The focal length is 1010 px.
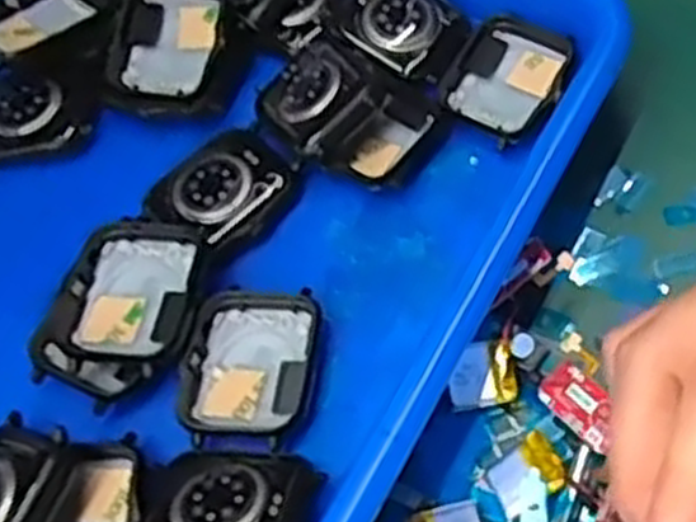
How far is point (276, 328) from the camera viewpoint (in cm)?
31.8

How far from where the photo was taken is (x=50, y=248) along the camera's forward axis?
362mm

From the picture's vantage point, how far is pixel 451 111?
1.096 ft

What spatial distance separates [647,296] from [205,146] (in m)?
0.153

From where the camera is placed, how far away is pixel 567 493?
0.280 meters

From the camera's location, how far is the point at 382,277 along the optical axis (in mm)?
322

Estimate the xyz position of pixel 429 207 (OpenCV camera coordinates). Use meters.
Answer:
(0.027, -0.017, 0.326)

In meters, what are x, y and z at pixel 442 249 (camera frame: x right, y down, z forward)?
(0.030, -0.004, 0.321)

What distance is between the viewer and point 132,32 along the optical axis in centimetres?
37.2

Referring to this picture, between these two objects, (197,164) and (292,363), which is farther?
(197,164)

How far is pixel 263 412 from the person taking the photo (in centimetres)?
30.7

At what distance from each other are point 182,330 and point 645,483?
15.7cm

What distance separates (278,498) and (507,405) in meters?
0.069

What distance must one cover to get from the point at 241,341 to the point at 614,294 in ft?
0.374

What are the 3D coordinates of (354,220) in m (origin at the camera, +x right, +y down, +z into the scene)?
(0.004, -0.013, 0.330)

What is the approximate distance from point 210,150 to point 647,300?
0.489ft

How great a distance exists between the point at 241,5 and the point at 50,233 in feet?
0.319

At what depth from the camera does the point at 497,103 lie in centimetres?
33.6

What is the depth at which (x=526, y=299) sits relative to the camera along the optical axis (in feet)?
0.994
